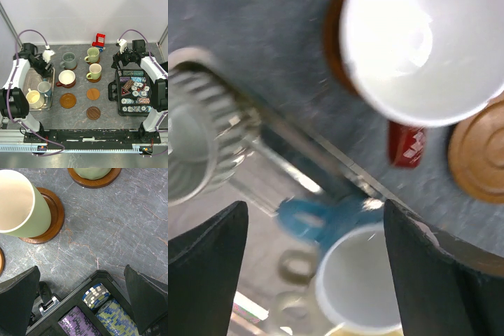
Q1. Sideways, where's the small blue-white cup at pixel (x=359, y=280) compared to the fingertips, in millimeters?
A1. For the small blue-white cup at pixel (x=359, y=280): 33 millimeters right.

